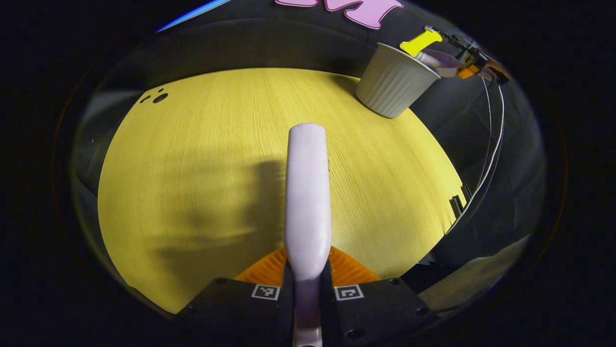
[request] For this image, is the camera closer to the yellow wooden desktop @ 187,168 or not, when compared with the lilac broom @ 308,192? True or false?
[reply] false
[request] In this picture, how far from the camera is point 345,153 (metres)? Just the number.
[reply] 0.289
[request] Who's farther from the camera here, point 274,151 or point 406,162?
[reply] point 406,162
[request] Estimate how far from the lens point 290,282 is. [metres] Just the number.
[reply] 0.081
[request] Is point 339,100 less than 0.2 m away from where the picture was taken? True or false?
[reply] false
